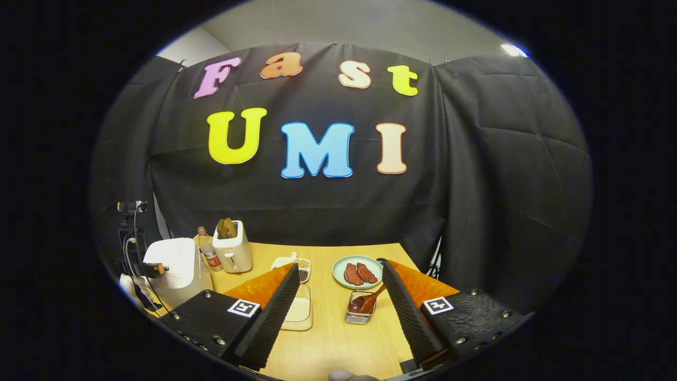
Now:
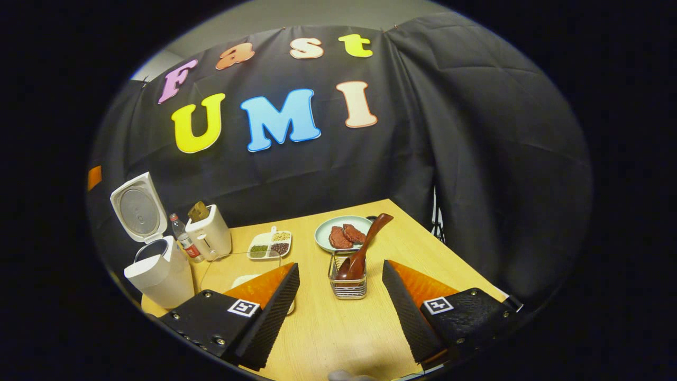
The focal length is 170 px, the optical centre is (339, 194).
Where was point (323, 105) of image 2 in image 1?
[360, 144]
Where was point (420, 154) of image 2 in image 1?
[436, 204]
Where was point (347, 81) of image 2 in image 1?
[388, 122]
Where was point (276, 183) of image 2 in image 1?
[301, 211]
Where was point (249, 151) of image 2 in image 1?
[282, 176]
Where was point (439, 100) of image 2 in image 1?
[467, 157]
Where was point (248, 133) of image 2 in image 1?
[284, 158]
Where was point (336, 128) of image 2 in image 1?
[366, 170]
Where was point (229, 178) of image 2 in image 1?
[257, 196]
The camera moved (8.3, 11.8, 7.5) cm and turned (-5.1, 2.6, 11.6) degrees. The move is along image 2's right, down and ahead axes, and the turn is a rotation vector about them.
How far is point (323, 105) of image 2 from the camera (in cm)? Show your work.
Match in image 1: (360, 144)
Lens distortion: too large to triangulate
Estimated depth ≈ 69.8 cm
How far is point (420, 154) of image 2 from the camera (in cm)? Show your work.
Match in image 1: (436, 204)
Lens distortion: too large to triangulate
Estimated depth ≈ 79.9 cm
